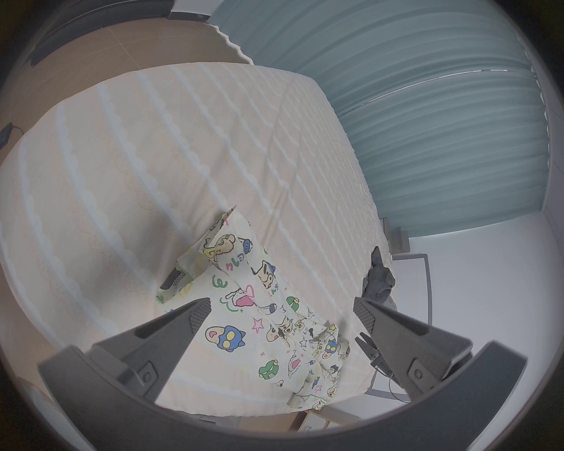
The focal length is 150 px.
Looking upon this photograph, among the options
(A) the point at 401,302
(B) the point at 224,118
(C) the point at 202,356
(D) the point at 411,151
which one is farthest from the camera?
(A) the point at 401,302

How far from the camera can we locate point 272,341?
22.7 centimetres

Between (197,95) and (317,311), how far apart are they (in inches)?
22.42

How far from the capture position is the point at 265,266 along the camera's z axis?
223 millimetres

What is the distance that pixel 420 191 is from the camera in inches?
46.71

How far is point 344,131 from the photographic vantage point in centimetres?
95.1

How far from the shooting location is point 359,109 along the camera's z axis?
97.0cm

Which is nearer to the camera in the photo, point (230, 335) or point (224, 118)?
point (230, 335)

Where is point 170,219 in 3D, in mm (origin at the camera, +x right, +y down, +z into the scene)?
(-143, -8, 171)

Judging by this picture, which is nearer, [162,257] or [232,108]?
[162,257]

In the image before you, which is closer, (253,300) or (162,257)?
(162,257)

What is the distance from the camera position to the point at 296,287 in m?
0.323

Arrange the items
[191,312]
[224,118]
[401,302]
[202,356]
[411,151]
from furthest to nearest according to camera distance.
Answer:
[401,302], [411,151], [224,118], [202,356], [191,312]

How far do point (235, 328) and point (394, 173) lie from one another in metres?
1.664

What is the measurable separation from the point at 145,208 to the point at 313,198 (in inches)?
15.57

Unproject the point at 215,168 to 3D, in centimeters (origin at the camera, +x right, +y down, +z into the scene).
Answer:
(-10.8, -9.4, 23.0)

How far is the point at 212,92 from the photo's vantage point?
0.786ft

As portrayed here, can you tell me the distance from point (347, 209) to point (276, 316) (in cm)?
56.4

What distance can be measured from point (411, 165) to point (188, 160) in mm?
1650

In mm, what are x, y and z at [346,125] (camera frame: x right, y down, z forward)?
(558, -866, 1114)

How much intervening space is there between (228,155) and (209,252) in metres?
0.181

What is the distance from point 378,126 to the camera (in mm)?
996

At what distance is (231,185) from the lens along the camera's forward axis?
0.248 m
